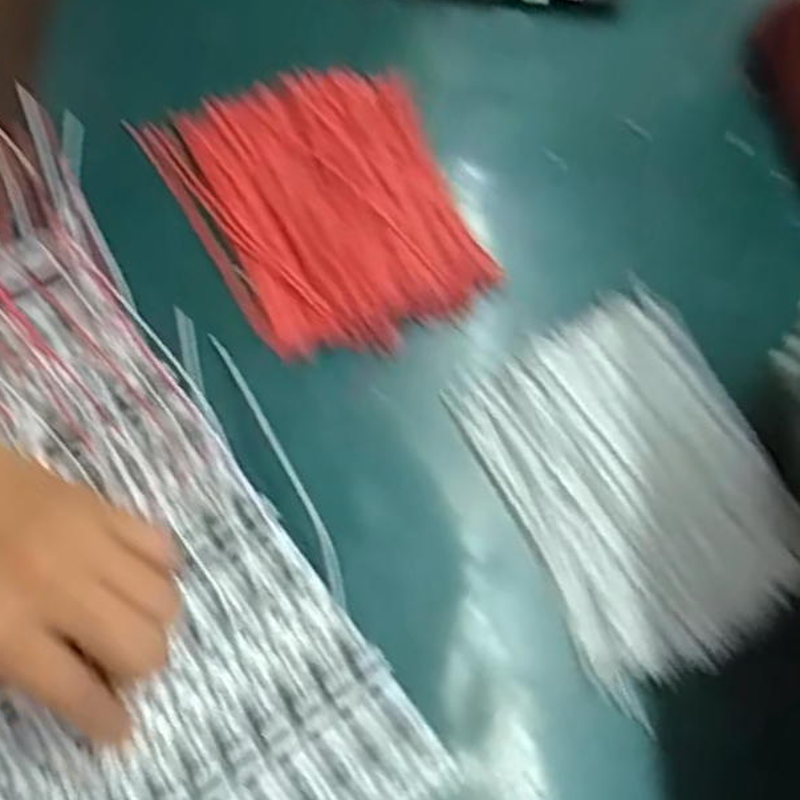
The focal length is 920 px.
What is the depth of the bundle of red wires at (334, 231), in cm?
46.6
